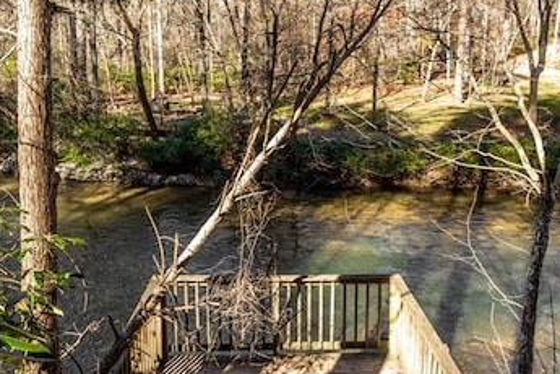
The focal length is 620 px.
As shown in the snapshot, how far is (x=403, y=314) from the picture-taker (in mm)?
6108

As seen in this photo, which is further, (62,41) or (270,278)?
(62,41)

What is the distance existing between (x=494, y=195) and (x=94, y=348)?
12243mm

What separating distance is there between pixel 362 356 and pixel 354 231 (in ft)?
24.1

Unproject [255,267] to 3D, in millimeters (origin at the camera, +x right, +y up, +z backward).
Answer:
(-418, -1379, -10457)

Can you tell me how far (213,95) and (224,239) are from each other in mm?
14111

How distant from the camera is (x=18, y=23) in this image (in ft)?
13.4

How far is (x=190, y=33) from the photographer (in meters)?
26.7

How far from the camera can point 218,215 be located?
4762 millimetres

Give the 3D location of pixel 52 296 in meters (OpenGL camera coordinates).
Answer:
(-1.51, -0.73, -4.02)

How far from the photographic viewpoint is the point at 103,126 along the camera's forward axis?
18.9 m

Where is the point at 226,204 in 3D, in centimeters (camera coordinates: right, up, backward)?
(-41, -13, -470)

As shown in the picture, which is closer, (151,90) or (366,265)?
(366,265)

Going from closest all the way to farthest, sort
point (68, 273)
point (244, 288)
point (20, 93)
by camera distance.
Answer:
point (68, 273) < point (20, 93) < point (244, 288)

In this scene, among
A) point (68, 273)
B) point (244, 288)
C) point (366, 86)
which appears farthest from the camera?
point (366, 86)

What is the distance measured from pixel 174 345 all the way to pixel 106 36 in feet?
66.0

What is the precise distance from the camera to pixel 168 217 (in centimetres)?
1510

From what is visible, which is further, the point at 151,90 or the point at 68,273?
the point at 151,90

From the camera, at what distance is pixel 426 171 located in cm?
1788

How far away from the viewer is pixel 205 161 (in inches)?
718

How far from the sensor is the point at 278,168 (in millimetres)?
15977

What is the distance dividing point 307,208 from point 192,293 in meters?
7.50

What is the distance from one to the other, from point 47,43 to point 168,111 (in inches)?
792
